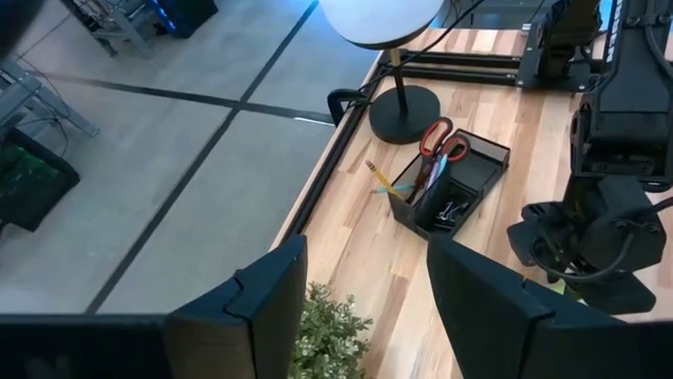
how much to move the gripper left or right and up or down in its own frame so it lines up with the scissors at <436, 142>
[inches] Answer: The gripper should go 5.4 in to the right and 2.0 in down.
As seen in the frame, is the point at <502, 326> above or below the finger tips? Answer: In the frame, the point at <502, 326> is below the finger tips.
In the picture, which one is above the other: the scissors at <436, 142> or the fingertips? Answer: In the picture, the scissors at <436, 142> is above the fingertips.
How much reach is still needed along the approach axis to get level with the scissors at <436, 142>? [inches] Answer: 16.4 in in the pointing direction.
